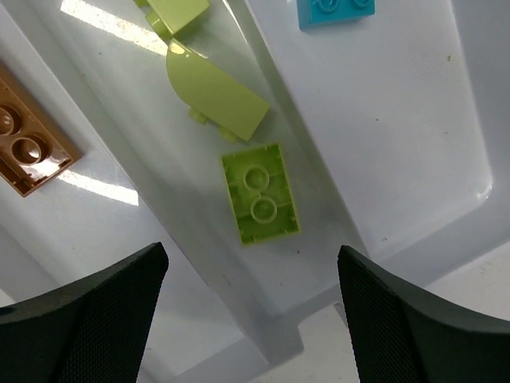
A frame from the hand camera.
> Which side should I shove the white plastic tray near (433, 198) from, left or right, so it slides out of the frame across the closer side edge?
Left.
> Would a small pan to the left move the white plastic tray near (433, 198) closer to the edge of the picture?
Yes.
